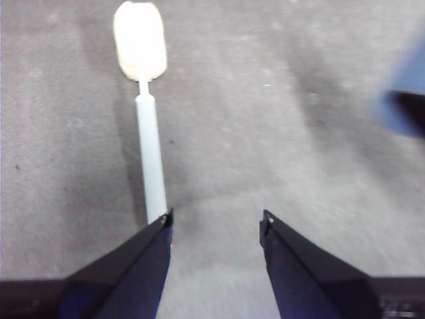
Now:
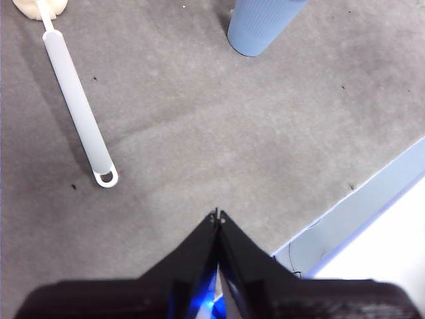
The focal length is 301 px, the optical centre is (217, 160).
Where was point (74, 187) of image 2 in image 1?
hidden
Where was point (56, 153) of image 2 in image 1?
[119, 209]
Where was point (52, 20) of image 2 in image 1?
[148, 82]
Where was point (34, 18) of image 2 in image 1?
[132, 79]
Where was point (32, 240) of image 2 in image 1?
hidden
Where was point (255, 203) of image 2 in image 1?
hidden
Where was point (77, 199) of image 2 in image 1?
hidden
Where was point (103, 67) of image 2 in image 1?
[181, 132]
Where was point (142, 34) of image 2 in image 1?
[223, 106]
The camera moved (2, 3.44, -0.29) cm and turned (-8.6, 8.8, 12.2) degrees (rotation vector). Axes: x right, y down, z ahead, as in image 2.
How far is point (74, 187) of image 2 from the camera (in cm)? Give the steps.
Same point in image 1: hidden, so can't triangulate
Depth by eye ≈ 27.3 cm
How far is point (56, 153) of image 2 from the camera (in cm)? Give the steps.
Same point in image 1: (119, 209)
Lens distortion: small
With the camera's turn undone = (119, 209) rotated by (8.6, -8.8, -12.2) degrees = (76, 191)
Disparity in y = 191 - 153 = 38 px
Pixels from centre = 191 - 160 = 31 px
Depth = (focal length × move down - pixels from centre × move ahead) / disparity = (301 × 3.44 - 31 × (-0.29)) / 38 = (1035.44 - (-8.99)) / 38 = 1044.43 / 38 = 27.5 cm
